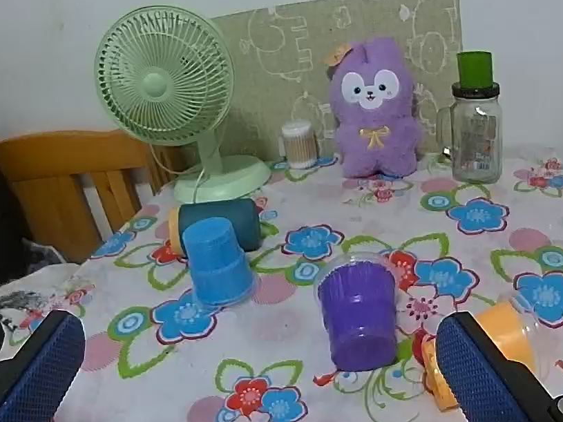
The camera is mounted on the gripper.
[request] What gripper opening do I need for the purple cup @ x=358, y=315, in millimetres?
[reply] Around 61 mm across.
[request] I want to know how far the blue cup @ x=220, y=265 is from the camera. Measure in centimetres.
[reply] It's about 42.5 cm away.
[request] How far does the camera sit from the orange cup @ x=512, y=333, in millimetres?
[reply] It's 239 mm away.
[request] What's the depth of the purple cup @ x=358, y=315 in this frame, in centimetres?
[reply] The depth is 31.5 cm.
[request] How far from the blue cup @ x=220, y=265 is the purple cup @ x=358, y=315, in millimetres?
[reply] Close to 162 mm.
